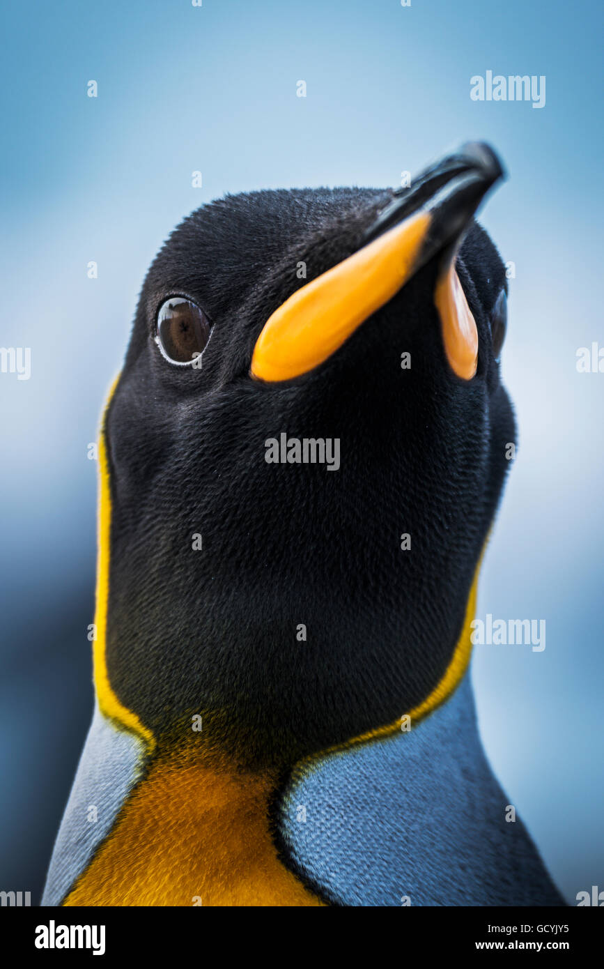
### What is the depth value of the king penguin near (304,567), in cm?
32.2 cm.

